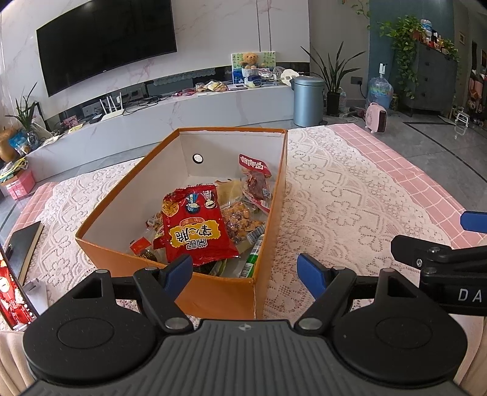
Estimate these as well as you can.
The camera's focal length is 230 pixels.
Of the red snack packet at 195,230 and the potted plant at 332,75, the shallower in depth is the red snack packet.
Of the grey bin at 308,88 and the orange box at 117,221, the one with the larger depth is the grey bin.
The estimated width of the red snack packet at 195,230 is 0.076 meters.
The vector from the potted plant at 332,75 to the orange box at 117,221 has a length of 2.083 meters.
